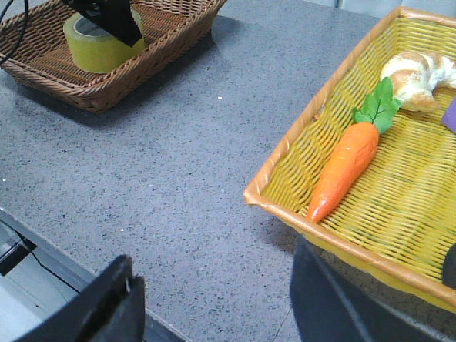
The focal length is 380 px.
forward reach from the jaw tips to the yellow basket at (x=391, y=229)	224 millimeters
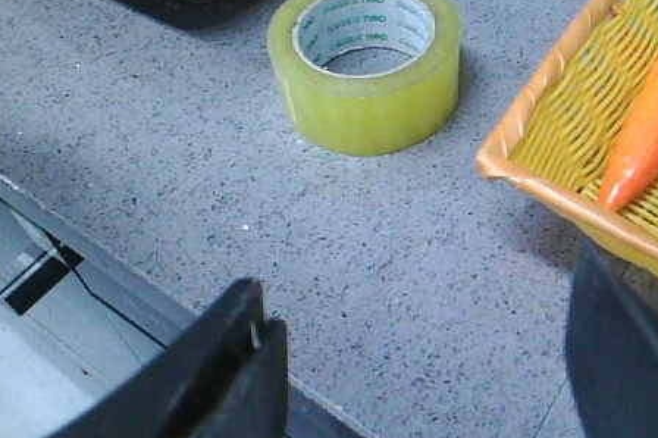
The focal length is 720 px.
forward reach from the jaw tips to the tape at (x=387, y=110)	269 millimeters
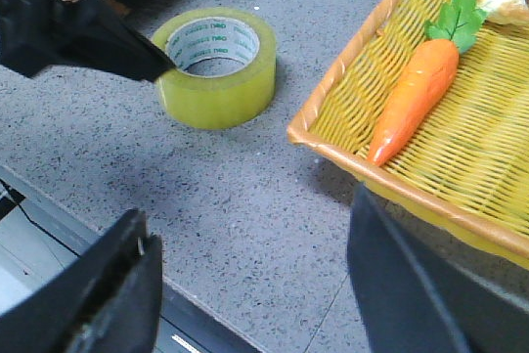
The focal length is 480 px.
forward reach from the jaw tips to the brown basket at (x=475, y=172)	227 millimeters
